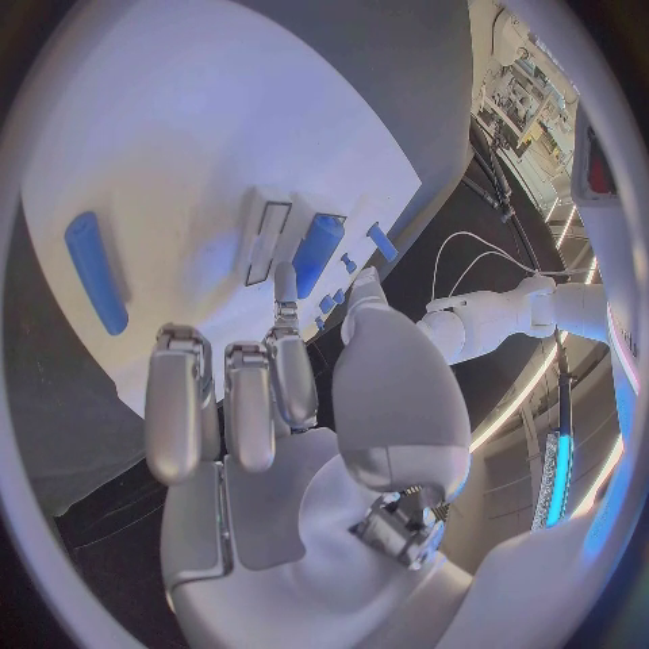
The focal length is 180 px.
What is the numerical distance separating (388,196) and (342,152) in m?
0.122

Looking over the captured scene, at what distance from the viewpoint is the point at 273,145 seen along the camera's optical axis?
7.6 cm

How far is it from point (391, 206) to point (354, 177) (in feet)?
0.393

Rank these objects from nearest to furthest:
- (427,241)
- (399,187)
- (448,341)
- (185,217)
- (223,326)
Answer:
(185,217)
(223,326)
(399,187)
(448,341)
(427,241)

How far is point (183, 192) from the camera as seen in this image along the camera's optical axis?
0.062 meters

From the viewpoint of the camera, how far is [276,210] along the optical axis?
0.312ft

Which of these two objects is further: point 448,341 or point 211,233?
point 448,341

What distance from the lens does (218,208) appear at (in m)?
0.081

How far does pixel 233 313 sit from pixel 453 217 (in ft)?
2.407

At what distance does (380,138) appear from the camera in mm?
118

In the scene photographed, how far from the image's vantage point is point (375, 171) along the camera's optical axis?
0.482 ft

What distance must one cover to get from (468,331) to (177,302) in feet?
1.417

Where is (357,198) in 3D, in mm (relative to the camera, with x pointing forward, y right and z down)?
(161, 38, -99)

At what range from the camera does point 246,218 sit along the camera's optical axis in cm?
10.0

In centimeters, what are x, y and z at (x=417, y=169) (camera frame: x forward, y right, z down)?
(20.1, 13.9, -17.4)

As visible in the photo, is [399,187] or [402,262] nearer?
[399,187]

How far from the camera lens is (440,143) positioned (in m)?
0.186

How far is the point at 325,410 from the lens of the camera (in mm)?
1003

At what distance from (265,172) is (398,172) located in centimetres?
16.9

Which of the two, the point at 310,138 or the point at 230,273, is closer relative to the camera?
the point at 310,138

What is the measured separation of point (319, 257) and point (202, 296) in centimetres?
9.0

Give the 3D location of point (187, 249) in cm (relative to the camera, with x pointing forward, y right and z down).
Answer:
(8.3, -7.3, -3.3)

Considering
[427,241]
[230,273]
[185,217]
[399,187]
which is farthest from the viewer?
[427,241]
